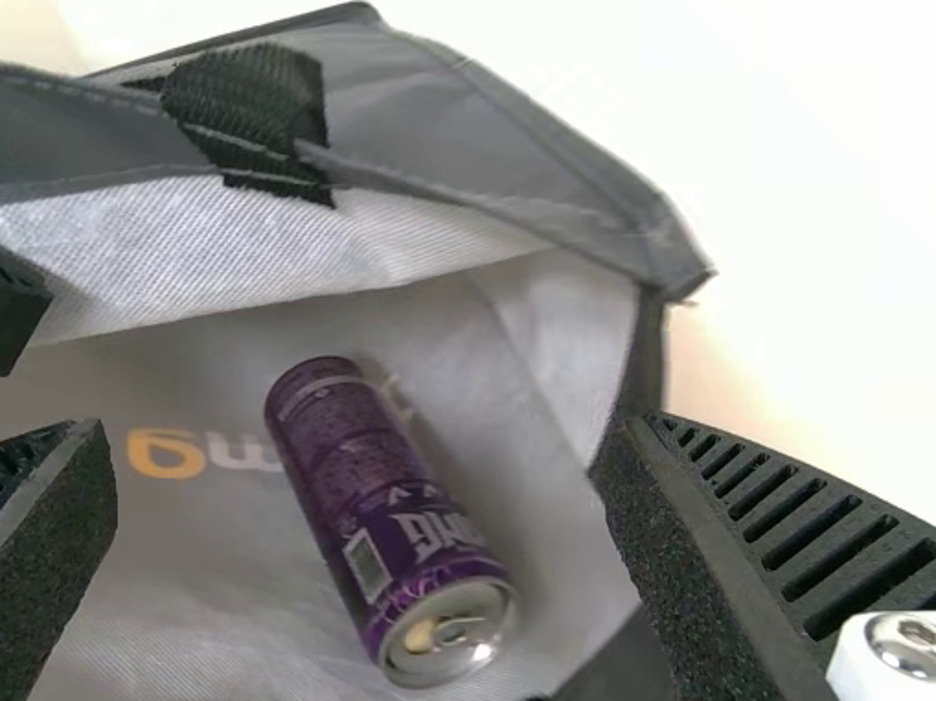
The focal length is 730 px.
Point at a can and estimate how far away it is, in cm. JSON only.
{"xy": [425, 593], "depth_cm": 24.0}
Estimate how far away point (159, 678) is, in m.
0.224
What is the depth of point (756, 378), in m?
0.375
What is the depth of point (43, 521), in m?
0.091
